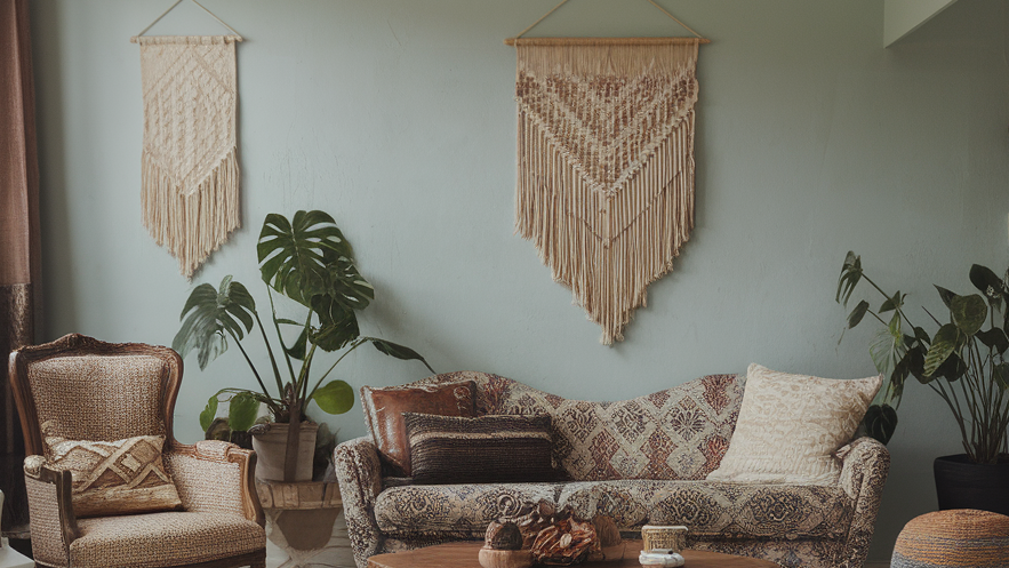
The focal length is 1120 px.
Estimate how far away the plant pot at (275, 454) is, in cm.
435.5
